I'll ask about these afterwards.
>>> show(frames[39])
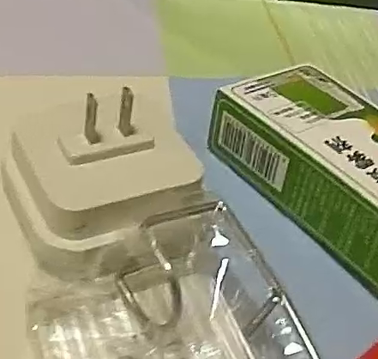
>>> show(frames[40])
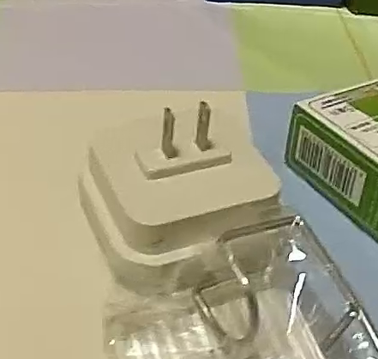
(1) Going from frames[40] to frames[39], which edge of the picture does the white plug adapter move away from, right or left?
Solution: right
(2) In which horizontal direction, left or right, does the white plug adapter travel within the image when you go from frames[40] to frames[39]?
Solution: left
